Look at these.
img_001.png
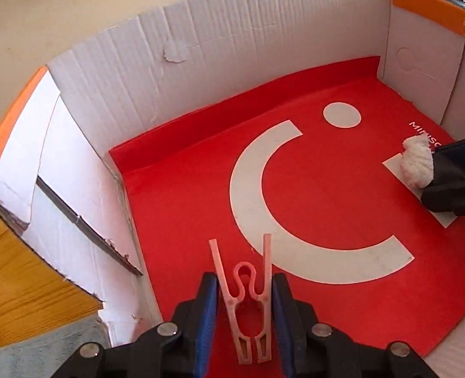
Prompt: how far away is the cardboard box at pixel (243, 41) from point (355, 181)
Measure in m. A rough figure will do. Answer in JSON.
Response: {"result_m": 0.12}

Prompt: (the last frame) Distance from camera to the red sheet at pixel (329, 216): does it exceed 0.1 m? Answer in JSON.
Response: {"result": true}

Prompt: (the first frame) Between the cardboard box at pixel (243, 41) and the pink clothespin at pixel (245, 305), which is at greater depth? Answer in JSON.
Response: {"result": "cardboard box"}

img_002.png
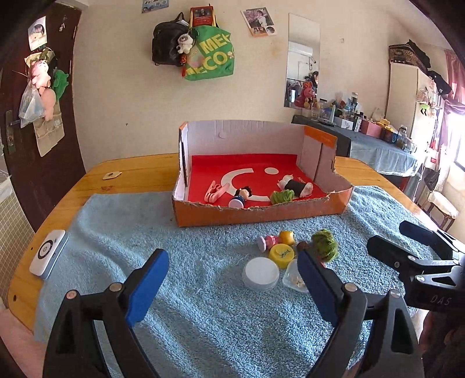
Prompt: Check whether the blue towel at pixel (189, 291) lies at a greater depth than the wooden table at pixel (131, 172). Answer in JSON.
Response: {"result": false}

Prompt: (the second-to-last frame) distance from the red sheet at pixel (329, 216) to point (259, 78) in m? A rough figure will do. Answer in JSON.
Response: {"result_m": 0.11}

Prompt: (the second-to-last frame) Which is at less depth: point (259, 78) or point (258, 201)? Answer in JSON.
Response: {"result": "point (258, 201)"}

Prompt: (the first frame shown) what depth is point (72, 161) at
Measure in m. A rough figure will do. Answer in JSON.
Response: {"result_m": 0.12}

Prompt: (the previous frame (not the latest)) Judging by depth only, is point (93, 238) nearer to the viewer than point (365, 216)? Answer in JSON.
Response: {"result": true}

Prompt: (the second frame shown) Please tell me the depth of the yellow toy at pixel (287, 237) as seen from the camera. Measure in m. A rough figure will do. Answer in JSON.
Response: {"result_m": 0.21}

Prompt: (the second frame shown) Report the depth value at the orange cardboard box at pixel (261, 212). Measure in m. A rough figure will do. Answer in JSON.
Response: {"result_m": 0.23}

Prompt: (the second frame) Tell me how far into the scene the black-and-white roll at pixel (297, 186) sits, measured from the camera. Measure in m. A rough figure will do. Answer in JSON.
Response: {"result_m": 0.30}

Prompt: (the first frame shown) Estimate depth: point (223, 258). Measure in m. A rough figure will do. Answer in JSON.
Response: {"result_m": 0.14}

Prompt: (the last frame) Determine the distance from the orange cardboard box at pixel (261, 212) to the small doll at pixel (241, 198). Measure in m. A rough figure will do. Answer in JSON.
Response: {"result_m": 0.05}

